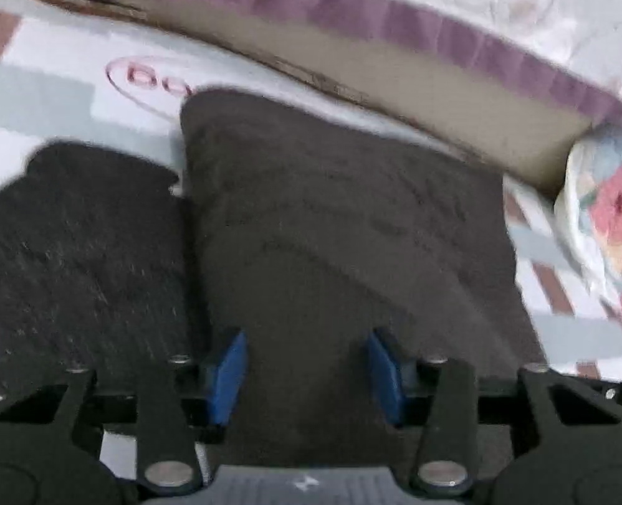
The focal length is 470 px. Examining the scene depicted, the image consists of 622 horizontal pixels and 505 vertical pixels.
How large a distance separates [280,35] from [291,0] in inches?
1.58

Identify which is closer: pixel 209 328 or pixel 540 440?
pixel 540 440

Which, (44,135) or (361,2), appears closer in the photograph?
(44,135)

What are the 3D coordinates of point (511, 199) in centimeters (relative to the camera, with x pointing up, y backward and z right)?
(7.1, -59.6, 27.7)

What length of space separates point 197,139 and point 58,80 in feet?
0.379

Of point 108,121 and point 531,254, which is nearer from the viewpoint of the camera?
point 108,121

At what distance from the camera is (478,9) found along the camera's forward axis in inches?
16.12

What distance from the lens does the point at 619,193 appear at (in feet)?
2.183

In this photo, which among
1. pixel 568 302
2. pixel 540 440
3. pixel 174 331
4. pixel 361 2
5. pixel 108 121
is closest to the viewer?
pixel 540 440

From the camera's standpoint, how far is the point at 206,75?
13.94 inches

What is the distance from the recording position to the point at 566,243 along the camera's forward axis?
2.025 ft

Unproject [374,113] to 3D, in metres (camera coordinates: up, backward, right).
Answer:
(0.152, -0.490, 0.071)

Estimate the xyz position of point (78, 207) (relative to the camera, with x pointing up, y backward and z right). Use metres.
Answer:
(0.022, -0.220, -0.121)

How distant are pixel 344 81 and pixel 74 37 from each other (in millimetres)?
281

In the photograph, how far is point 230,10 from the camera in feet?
1.215

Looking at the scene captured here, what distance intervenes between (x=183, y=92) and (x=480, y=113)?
0.385 meters

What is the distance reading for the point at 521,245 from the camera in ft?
1.705

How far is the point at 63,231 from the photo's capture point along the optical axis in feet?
0.676

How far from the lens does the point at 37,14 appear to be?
0.916 ft

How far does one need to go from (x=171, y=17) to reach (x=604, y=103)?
0.546 metres

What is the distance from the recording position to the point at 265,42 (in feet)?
1.343

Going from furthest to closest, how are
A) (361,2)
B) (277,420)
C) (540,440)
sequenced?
1. (361,2)
2. (277,420)
3. (540,440)

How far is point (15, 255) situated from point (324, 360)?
0.151m
